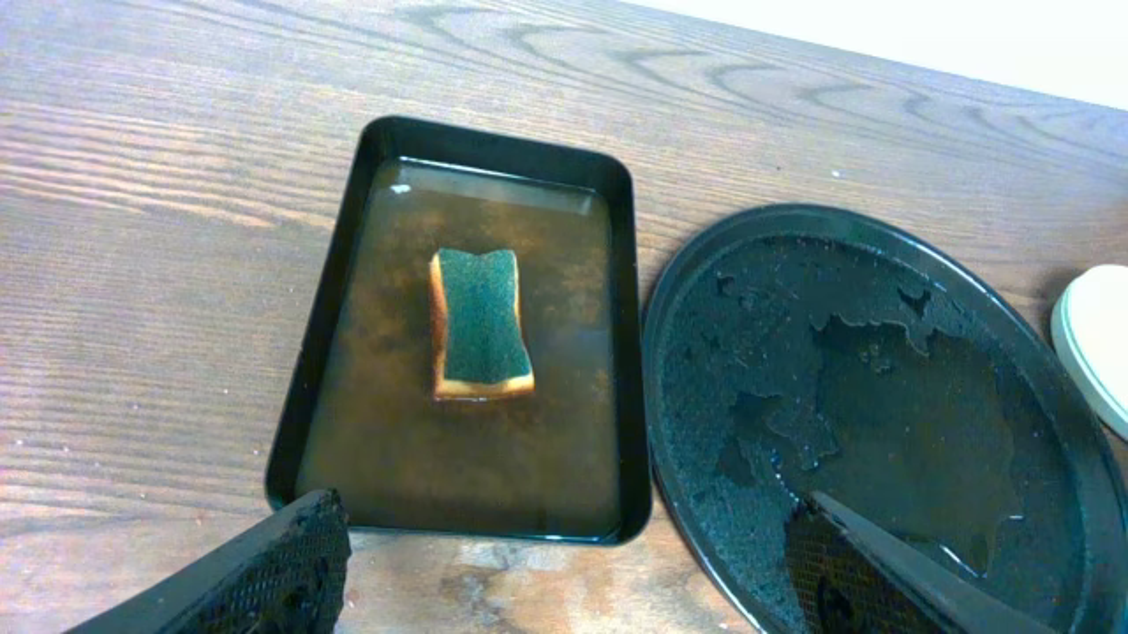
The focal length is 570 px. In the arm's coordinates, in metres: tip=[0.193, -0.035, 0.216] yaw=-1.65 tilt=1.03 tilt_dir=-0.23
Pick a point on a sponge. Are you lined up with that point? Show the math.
Sponge: pixel (483, 367)
Spot straight below the gripper: (456, 618)
Error right in the picture ~ -0.001 m
Error up in the picture ~ 0.122 m
Picture right, in the arm's axes = (cos(yaw), sin(yaw)) = (cos(-1.65), sin(-1.65)) = (-0.079, -0.997)
Picture up, in the arm's axes = (-sin(yaw), cos(yaw)) = (0.997, -0.079)
Move = error right * picture right + error up * picture up = -0.001 * (-0.079, -0.997) + 0.122 * (0.997, -0.079) = (0.122, -0.009) m
Goal = tip + move = (0.193, -0.035) + (0.122, -0.009) = (0.315, -0.044) m
Distance to move = sqrt(0.122**2 + (-0.009)**2) = 0.122 m
Lined up (within 0.02 m)? 0.122 >= 0.02, so no
